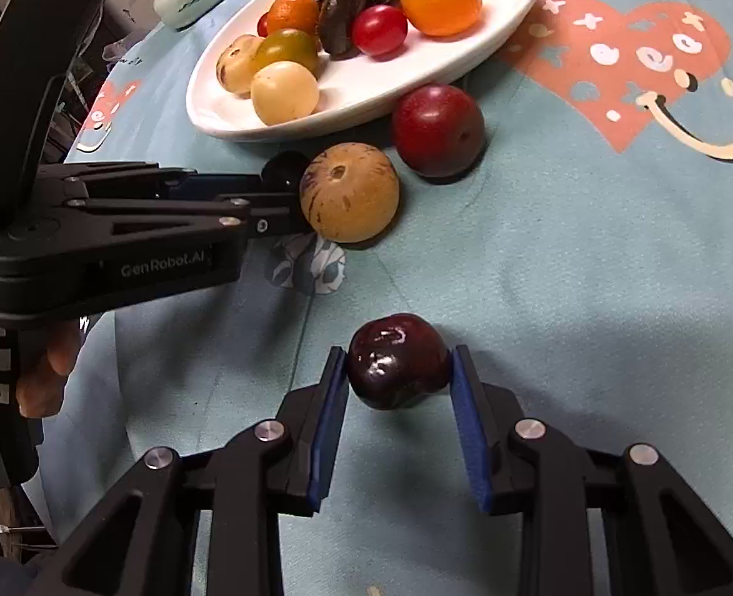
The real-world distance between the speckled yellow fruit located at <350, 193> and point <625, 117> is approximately 131 millimetres.
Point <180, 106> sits 292 millimetres from the camera.
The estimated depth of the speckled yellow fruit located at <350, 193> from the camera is 142 millimetres.
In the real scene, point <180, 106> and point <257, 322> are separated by 249 millimetres, point to point.
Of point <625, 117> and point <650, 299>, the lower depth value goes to point <650, 299>.
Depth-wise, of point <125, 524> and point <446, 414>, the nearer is point <125, 524>.
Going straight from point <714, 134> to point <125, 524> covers 242 millimetres.
